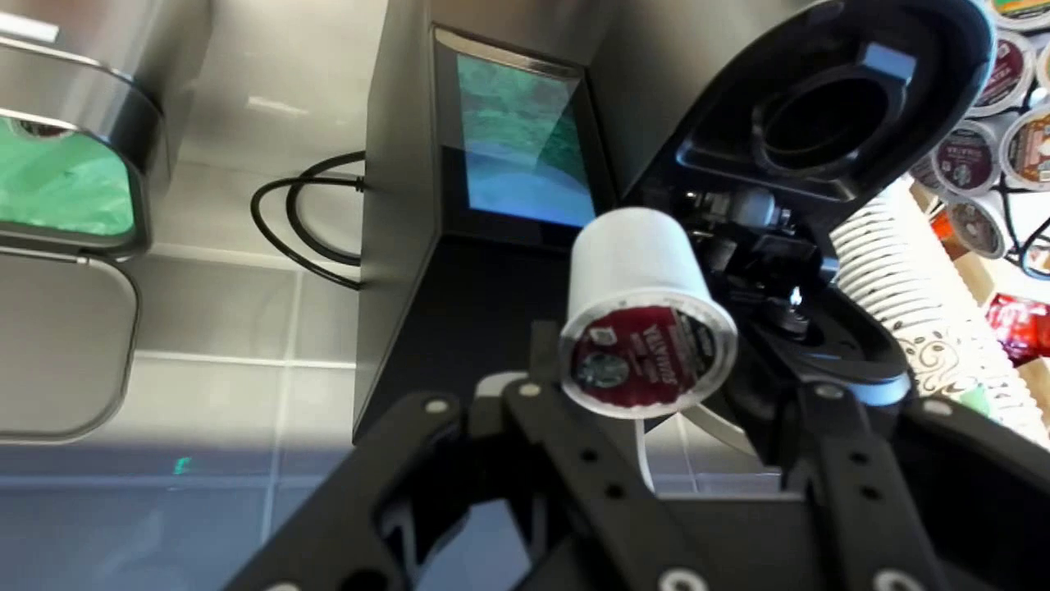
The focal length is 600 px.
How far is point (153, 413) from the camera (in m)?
0.447
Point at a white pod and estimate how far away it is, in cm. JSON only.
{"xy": [645, 308], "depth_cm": 14.6}
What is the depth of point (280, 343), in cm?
52.0
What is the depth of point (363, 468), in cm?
9.9
